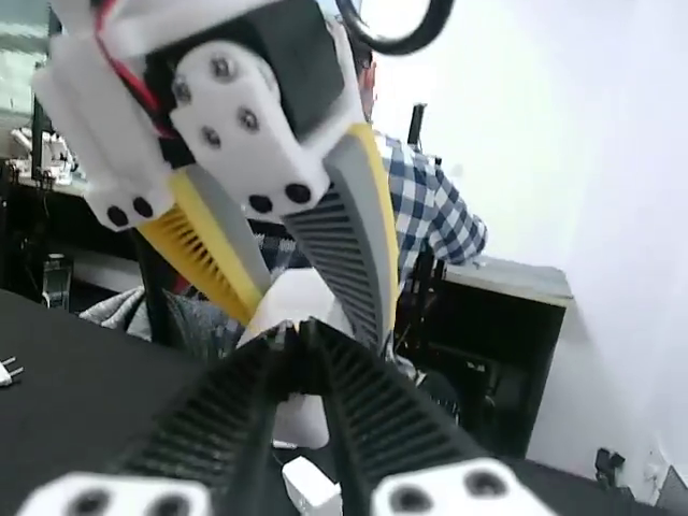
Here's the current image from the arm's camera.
- Tell me which of the spot at <638, 445> and the spot at <227, 139> sits nearer to the lens.
- The spot at <227, 139>
- camera to the spot at <667, 47> distance pls
[inches]
- ~49.5 inches
- What depth would a depth sensor at the camera report for the spot at <218, 124>, in inches?
- ~3.6 inches
- Would the spot at <639, 333> be more than 82 inches from the camera in this shot?
- No
